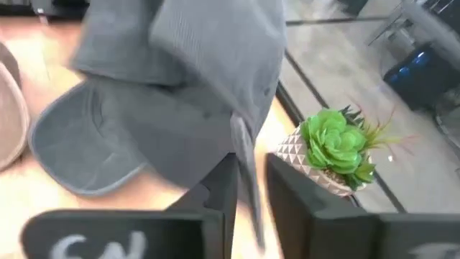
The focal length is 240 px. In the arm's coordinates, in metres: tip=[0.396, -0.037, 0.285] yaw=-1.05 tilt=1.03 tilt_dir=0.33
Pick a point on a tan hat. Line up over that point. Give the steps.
Tan hat: pixel (15, 119)
Spot straight below the gripper: (177, 257)
Offset right in the image ≈ -0.259 m
Offset up in the image ≈ 0.160 m
Image right, in the arm's axes = (cos(yaw), sin(yaw)) = (cos(-1.05), sin(-1.05)) = (0.498, -0.867)
Image up, in the arm's axes = (-sin(yaw), cos(yaw)) = (0.867, 0.498)
Move = offset right × image right + offset up × image up = -0.259 × (0.498, -0.867) + 0.160 × (0.867, 0.498) = (0.010, 0.304) m
Goal = tip + move = (0.396, -0.037) + (0.010, 0.304) = (0.406, 0.267) m
Distance to move = √(0.010² + 0.304²) = 0.304 m
Lined up before the move (within 0.02 m)? 0.304 ≥ 0.02, so no
